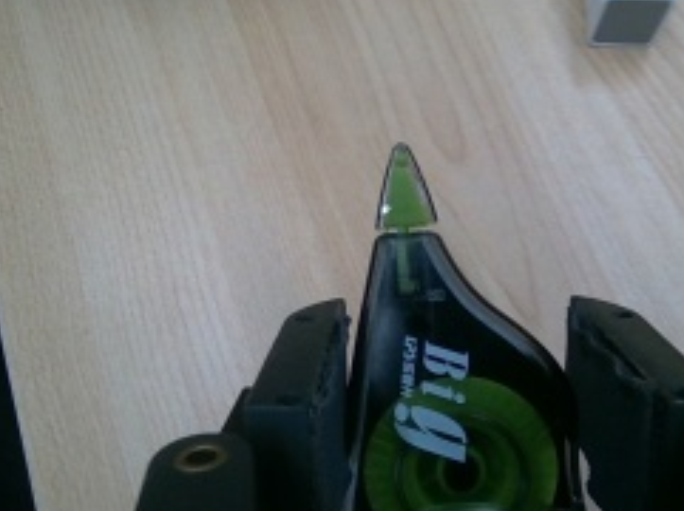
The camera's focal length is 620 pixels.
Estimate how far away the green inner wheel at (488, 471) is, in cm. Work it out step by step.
Actual size ≈ 2.4 cm
Opposite edges: (364, 471), (557, 471)
Size in pixels = 557 - 364 = 193 px
Depth = focal length * actual size / size in pixels = 620 * 2.4 / 193 = 7.7 cm
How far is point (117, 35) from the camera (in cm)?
18.0
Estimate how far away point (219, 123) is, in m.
0.171
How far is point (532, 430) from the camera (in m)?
0.078
